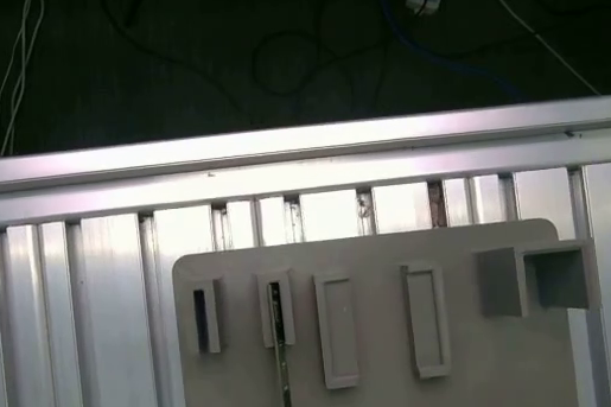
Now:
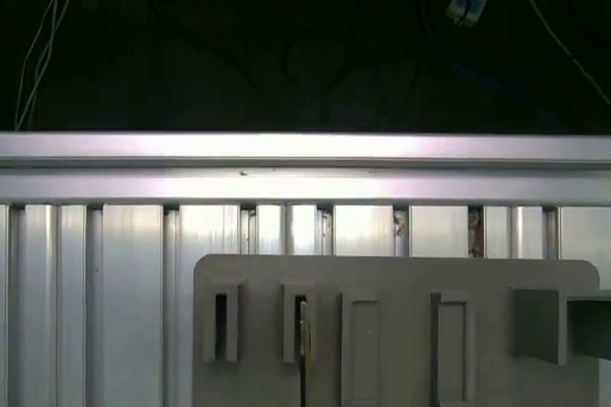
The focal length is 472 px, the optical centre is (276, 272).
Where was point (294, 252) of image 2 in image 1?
[266, 243]
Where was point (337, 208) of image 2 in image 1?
[303, 197]
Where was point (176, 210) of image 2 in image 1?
[150, 217]
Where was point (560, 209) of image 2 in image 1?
[515, 175]
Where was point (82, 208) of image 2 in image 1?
[61, 224]
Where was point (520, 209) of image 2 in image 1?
[477, 179]
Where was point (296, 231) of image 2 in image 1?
[266, 224]
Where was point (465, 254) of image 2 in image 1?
[429, 226]
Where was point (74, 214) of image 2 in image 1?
[54, 231]
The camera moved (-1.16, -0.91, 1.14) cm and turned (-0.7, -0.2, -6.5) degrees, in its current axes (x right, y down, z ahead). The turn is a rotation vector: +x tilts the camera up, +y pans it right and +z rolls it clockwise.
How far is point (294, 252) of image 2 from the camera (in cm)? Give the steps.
Match in image 1: (266, 243)
Lens distortion: small
Without the rotation = (266, 243) rotated by (0.7, 0.2, 6.5) degrees = (271, 236)
Shift in x = 271 - 294 = -23 px
Pixels from centre = 271 - 276 = -5 px
Depth = (focal length · move right - pixels from centre · move ahead) / shift = (472 · (-1.16) - (-5) · 1.14) / (-23) = (-547.52 - (-5.7)) / (-23) = -541.82 / (-23) = 23.6 cm
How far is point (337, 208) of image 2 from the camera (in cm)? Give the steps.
Match in image 1: (303, 197)
Lens distortion: small
Without the rotation = (303, 197) rotated by (0.7, 0.2, 6.5) degrees = (313, 195)
Shift in x = 313 - 337 = -24 px
Pixels from centre = 313 - 276 = 37 px
Depth = (focal length · move right - pixels from centre · move ahead) / shift = (472 · (-1.16) - 37 · 1.14) / (-24) = (-547.52 - 42.18) / (-24) = -589.7 / (-24) = 24.6 cm
